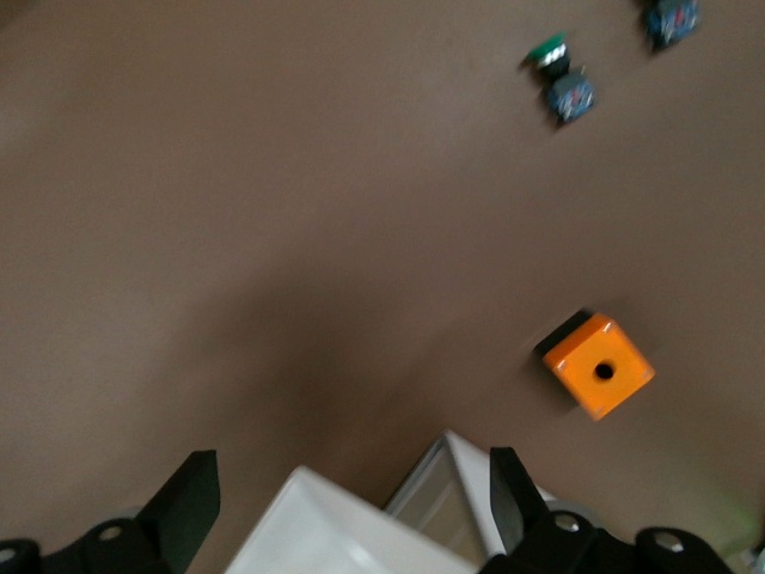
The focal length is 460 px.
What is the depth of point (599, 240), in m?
0.506
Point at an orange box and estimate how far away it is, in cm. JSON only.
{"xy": [588, 352], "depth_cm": 46.5}
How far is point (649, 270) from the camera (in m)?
0.512
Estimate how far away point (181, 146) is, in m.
0.482
